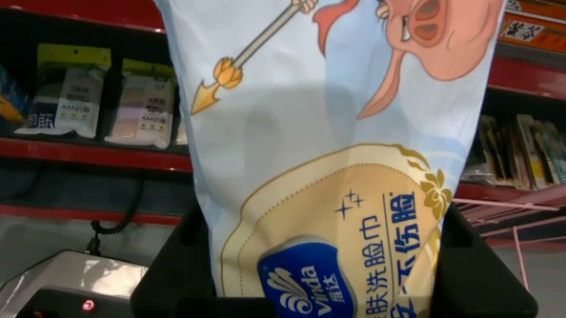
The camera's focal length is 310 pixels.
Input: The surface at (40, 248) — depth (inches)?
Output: 41 in
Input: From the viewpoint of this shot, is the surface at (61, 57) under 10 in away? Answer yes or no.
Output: no
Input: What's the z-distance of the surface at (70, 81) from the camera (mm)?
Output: 685 mm
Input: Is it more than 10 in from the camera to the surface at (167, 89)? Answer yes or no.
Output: yes
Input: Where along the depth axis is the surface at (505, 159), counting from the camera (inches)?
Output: 33 in
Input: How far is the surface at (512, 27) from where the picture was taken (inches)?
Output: 16 in
